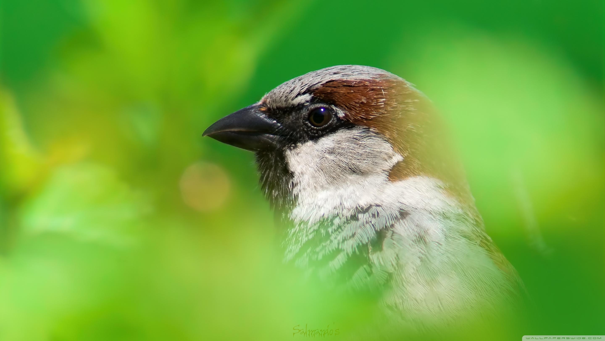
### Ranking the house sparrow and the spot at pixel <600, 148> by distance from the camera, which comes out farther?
The house sparrow

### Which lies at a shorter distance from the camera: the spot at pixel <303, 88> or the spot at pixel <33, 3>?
The spot at pixel <33, 3>

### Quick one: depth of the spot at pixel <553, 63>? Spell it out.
Three inches

